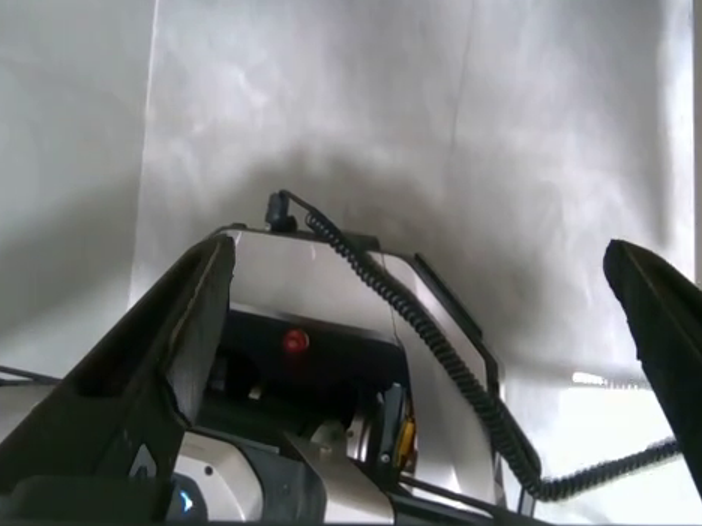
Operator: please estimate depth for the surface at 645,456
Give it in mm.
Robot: 685 mm
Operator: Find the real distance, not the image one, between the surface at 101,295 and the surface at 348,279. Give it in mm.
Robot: 590 mm
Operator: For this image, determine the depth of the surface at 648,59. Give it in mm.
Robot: 658 mm
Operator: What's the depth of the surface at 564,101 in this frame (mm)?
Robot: 695 mm
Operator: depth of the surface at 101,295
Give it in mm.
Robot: 929 mm
